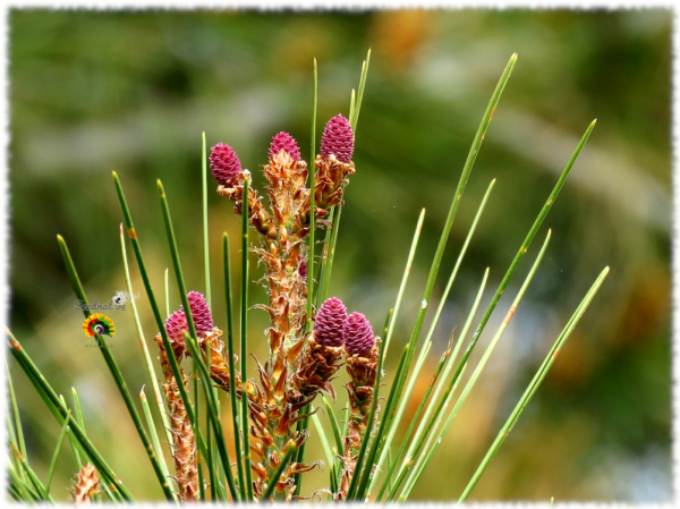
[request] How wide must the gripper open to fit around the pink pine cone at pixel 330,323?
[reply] About 7 millimetres.
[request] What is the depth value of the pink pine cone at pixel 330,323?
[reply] About 290 millimetres.
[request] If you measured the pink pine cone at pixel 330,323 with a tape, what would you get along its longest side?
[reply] About 12 millimetres.
